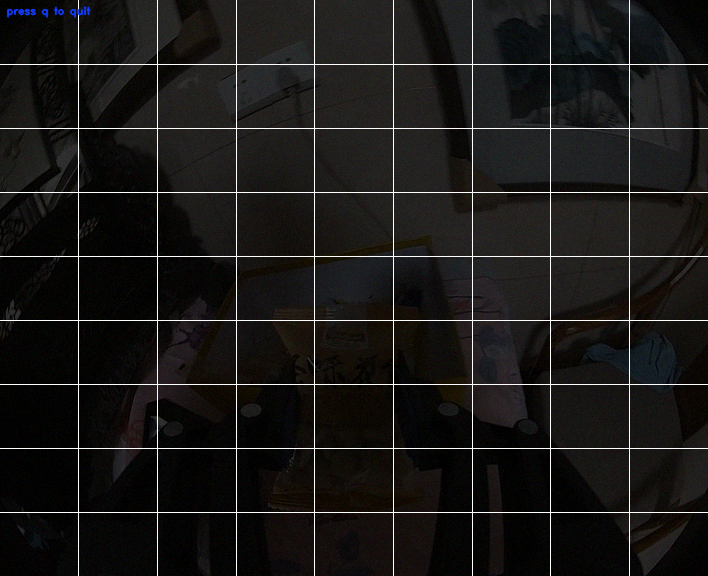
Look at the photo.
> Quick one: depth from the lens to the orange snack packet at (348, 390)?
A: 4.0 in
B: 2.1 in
A: 4.0 in
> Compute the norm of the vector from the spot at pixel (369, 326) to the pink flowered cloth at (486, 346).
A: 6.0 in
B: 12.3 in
B: 12.3 in
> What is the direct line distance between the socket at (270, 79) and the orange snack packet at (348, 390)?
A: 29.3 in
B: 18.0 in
B: 18.0 in
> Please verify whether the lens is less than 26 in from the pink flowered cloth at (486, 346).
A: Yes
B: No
A: Yes
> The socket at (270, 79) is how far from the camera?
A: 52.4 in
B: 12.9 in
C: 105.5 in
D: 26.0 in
B: 12.9 in
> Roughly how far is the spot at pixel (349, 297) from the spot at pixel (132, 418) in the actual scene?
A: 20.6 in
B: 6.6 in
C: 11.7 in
A: 20.6 in
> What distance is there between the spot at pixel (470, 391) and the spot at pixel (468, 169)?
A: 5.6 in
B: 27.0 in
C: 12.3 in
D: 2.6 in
C: 12.3 in
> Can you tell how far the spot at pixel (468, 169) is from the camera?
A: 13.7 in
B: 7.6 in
A: 13.7 in
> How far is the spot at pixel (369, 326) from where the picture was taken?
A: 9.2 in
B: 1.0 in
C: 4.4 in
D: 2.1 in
C: 4.4 in
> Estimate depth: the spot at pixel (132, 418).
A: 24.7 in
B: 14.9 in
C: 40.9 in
B: 14.9 in
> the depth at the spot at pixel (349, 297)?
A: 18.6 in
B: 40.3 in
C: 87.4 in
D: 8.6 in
A: 18.6 in
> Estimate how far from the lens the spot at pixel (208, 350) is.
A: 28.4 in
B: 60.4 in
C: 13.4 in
C: 13.4 in
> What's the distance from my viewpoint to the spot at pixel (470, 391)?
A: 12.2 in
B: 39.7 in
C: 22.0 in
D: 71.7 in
A: 12.2 in
